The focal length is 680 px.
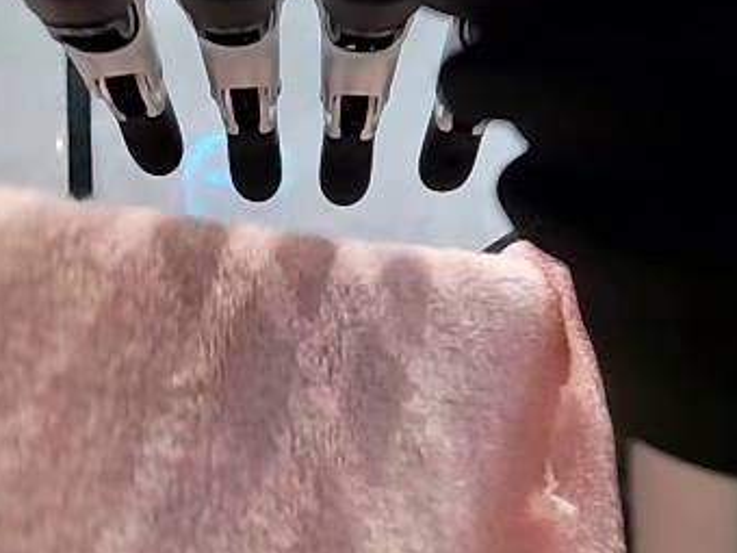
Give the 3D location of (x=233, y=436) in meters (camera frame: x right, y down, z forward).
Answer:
(-0.032, 0.038, 0.156)

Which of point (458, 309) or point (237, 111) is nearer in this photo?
point (237, 111)

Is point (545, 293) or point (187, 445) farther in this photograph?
point (545, 293)

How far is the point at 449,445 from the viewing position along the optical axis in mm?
179

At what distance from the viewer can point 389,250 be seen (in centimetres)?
18.9

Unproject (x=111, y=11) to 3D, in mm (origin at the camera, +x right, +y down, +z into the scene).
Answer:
(-38, -39, 98)

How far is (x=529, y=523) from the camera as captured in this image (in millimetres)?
185

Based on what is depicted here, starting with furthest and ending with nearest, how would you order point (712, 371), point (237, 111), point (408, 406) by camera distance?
point (408, 406), point (237, 111), point (712, 371)

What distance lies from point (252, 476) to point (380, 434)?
0.113 ft

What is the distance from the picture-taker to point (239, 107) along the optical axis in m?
0.146

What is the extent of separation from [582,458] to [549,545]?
0.025m

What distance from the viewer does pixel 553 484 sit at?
191 millimetres

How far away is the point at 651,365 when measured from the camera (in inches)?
2.49

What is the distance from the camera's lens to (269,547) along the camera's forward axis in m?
0.153

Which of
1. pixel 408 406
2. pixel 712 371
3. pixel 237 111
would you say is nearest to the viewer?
pixel 712 371

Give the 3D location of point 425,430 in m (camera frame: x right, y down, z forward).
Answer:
(0.015, 0.040, 0.176)

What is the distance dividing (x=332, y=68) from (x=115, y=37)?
0.129ft

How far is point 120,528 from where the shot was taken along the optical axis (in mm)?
142

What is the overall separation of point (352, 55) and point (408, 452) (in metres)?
0.100

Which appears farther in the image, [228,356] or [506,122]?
[228,356]

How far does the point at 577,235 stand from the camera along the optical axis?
63 mm

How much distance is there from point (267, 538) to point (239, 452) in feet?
0.067
